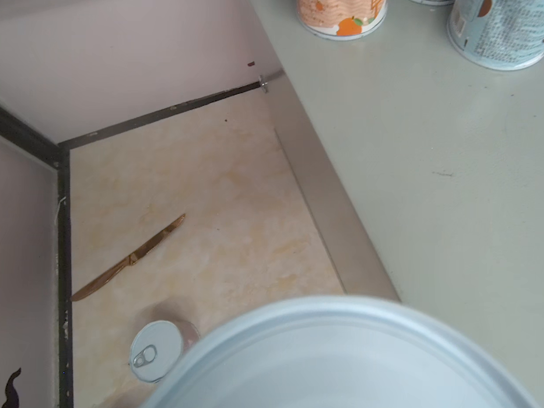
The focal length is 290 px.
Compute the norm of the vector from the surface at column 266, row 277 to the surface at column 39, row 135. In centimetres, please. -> about 55.3 cm
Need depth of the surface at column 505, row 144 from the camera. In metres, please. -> about 0.161 m
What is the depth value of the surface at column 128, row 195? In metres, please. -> about 0.639 m
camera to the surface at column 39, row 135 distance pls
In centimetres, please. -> about 70.5 cm
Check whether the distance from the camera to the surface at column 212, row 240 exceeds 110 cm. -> nope
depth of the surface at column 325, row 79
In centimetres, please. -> about 20.7 cm
